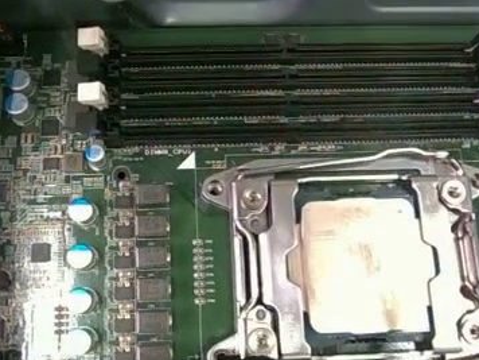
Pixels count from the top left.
Please work out how wide the small square silvery-beige cpu is. (in mm)
Approx. 46 mm
Please give distance of the small square silvery-beige cpu located at (365,266) from the thin grey metal cpu cover located at (284,252). (in mm)
Approx. 26 mm
How far away does the small square silvery-beige cpu sit from the point where this was shot? (in mm)
Approx. 173 mm
